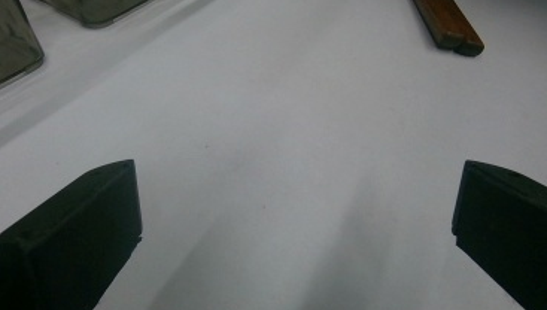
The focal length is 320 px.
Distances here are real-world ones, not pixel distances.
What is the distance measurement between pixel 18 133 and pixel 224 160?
0.091 m

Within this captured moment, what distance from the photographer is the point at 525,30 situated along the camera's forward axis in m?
0.265

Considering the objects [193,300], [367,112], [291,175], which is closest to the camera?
[193,300]

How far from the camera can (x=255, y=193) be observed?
14.0 cm

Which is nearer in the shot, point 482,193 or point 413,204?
point 482,193

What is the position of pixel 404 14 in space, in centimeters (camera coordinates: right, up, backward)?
(10.3, 11.1, -25.2)

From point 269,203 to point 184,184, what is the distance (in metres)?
0.037

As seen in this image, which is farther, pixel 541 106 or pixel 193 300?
pixel 541 106

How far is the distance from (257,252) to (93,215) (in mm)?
71

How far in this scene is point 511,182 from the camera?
2.80 inches

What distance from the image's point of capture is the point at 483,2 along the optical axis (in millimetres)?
286

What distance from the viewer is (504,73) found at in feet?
0.731

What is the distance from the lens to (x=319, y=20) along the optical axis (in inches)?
9.00

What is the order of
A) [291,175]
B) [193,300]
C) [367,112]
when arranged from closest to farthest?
[193,300]
[291,175]
[367,112]

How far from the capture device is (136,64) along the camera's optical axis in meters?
0.175

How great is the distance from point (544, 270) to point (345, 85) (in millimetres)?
142

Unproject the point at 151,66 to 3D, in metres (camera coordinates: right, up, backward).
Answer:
(-0.068, 0.049, -0.176)

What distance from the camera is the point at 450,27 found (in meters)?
0.222

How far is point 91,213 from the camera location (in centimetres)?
6.5

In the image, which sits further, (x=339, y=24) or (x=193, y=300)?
(x=339, y=24)

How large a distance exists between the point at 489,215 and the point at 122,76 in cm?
16.9

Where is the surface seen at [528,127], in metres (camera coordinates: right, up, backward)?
(0.151, 0.016, -0.193)

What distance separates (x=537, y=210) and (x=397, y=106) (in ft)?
0.427
